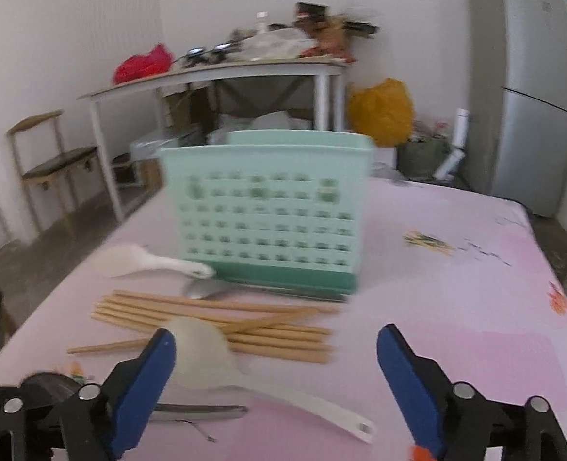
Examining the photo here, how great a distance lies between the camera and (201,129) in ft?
5.033

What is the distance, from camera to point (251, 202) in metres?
0.260

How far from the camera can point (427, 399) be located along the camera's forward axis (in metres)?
0.064

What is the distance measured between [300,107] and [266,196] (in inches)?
67.58

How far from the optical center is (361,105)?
1.523 m

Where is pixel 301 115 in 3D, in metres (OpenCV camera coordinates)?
(0.105, -0.664, 1.630)

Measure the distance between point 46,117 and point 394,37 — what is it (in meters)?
2.199

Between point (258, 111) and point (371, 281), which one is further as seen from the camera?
point (258, 111)

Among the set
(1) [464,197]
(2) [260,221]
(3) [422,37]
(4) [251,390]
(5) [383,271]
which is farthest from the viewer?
(3) [422,37]

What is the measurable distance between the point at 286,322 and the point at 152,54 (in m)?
1.326

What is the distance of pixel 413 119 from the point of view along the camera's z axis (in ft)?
5.248

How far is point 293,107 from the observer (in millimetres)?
1794

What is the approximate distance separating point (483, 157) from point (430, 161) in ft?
1.158

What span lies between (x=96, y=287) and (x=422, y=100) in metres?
2.075

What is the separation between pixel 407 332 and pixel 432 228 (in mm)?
203

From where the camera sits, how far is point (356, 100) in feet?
5.094

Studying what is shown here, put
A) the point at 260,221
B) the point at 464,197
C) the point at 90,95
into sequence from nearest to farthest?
the point at 260,221 < the point at 464,197 < the point at 90,95

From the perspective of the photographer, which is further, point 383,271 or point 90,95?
point 90,95

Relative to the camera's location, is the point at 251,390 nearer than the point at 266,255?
Yes

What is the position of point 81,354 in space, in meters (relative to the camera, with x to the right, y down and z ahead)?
(-0.186, 0.110, 0.210)

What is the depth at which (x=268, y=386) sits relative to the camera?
0.642ft

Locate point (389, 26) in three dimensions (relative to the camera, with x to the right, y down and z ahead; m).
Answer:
(0.709, -1.370, 1.557)

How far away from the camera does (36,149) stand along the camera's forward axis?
4.037 feet
